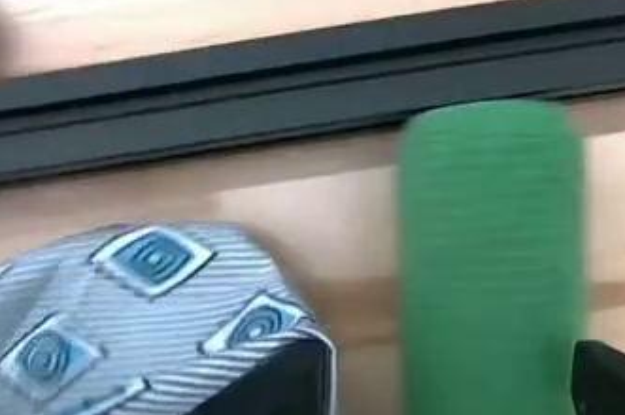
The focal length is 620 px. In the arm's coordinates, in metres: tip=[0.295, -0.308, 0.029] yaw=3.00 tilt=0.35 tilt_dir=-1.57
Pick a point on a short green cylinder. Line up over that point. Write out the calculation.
Short green cylinder: at (489, 332)
Spot straight below the gripper: (449, 360)
Gap right in the image ≈ 0.007 m
Gap up in the image ≈ 0.005 m
Image right, in the arm's axes = (cos(yaw), sin(yaw)) = (cos(3.00), sin(3.00)) = (-0.990, 0.141)
Image up, in the arm's axes = (-sin(yaw), cos(yaw)) = (-0.141, -0.990)
Move = gap right · image right + gap up · image up = 0.007 · (-0.990, 0.141) + 0.005 · (-0.141, -0.990) = (-0.008, -0.004) m
Target = tip + move = (0.295, -0.308) + (-0.008, -0.004) = (0.287, -0.312) m
Distance to move = √((-0.008)² + (-0.004)²) = 0.009 m
Lined up before moving (within 0.02 m)? 0.009 < 0.02, so yes
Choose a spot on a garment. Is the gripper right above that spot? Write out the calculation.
Garment: at (110, 342)
Spot straight below the gripper: (449, 360)
Gap right in the image ≈ -0.069 m
Gap up in the image ≈ 0.001 m
Image right, in the arm's axes = (cos(yaw), sin(yaw)) = (cos(3.00), sin(3.00)) = (-0.990, 0.141)
Image up, in the arm's axes = (-sin(yaw), cos(yaw)) = (-0.141, -0.990)
Move = gap right · image right + gap up · image up = -0.069 · (-0.990, 0.141) + 0.001 · (-0.141, -0.990) = (0.068, -0.011) m
Target = tip + move = (0.295, -0.308) + (0.068, -0.011) = (0.363, -0.319) m
Distance to move = √(0.068² + (-0.011)²) = 0.069 m
Lined up (within 0.02 m)? 0.069 ≥ 0.02, so no
